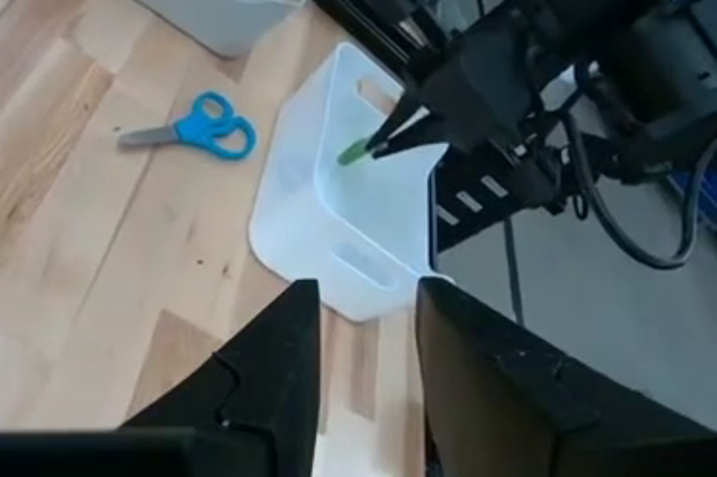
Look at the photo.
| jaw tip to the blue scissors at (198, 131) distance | 0.362 meters |
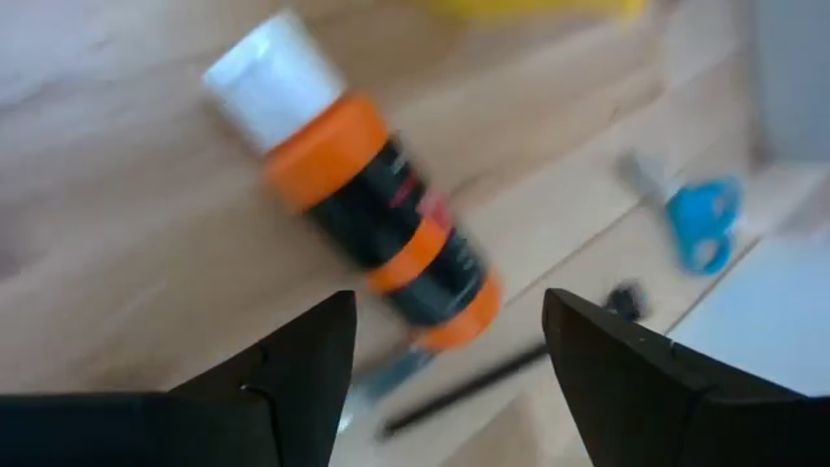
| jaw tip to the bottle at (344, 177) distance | 0.044 meters |
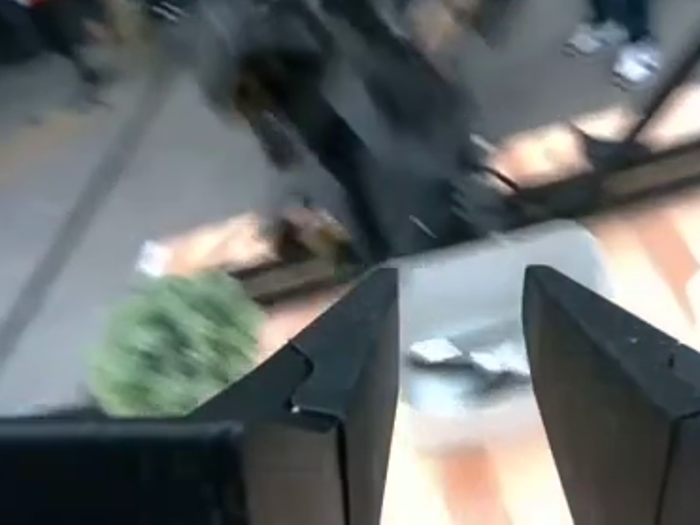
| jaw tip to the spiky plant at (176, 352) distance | 0.435 meters |
